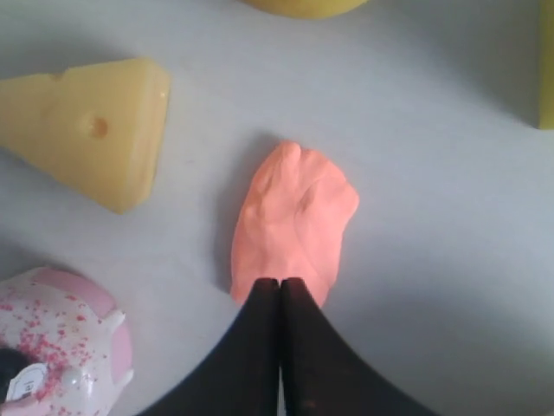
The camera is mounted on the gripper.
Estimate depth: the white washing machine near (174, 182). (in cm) not visible
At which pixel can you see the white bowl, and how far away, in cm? not found
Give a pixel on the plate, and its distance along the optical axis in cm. not in frame
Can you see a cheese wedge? yes
